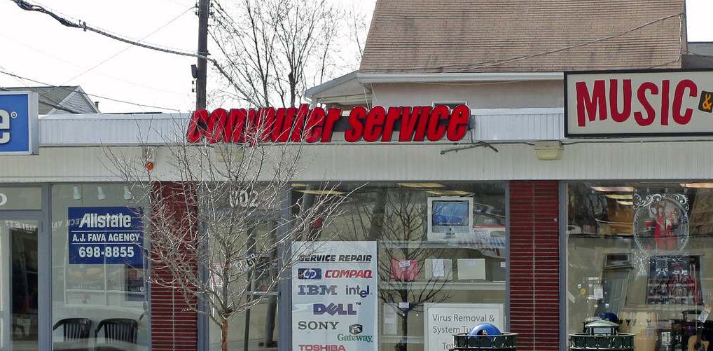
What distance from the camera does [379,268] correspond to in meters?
16.5

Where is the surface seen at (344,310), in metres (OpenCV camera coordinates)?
(-0.16, 1.83, 16.55)

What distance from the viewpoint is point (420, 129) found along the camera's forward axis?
1539 cm

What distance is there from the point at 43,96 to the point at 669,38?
19.8 metres

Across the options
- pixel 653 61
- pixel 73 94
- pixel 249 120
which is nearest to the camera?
pixel 249 120

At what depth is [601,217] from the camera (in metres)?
16.0

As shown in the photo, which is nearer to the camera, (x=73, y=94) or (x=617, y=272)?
(x=617, y=272)

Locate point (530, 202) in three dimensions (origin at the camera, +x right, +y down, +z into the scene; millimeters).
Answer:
(2261, 347, 15948)

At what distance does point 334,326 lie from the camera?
1657cm

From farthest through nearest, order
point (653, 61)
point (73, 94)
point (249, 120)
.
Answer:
point (73, 94) → point (653, 61) → point (249, 120)

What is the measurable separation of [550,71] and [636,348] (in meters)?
10.4

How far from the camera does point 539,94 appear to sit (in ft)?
84.1

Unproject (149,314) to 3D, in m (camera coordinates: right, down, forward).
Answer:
(-2.88, 1.94, 16.94)

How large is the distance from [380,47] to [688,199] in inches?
503

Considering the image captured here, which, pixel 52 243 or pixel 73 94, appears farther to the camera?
pixel 73 94

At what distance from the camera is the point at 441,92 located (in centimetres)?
2622

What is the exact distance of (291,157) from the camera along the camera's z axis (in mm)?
16283

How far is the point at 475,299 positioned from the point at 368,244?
1.62 meters

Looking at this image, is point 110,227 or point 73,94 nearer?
point 110,227

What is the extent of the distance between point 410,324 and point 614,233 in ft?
9.68

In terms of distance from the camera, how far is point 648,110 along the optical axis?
1490 centimetres

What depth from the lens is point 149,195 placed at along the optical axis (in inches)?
593

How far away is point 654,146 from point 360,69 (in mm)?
11445
